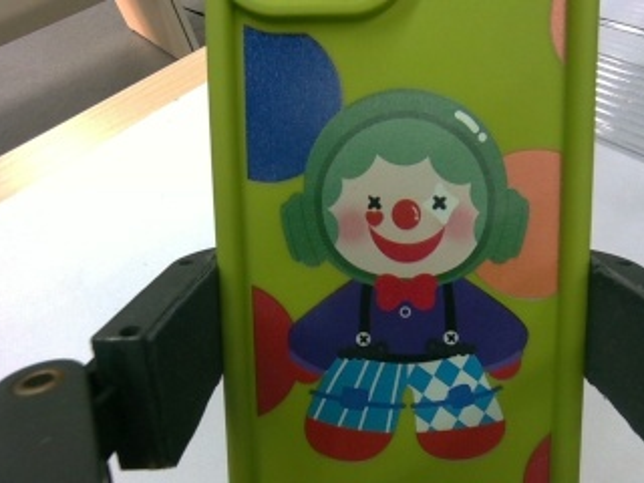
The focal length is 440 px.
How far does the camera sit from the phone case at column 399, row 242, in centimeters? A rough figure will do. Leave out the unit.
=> 8
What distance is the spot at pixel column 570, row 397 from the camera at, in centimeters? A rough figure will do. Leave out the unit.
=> 8
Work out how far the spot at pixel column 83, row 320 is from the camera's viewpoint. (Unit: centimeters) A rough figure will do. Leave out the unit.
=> 26
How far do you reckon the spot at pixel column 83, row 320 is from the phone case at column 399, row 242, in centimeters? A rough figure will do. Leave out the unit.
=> 24
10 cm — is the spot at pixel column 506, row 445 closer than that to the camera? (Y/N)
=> Y
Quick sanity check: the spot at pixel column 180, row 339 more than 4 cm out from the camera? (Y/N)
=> Y
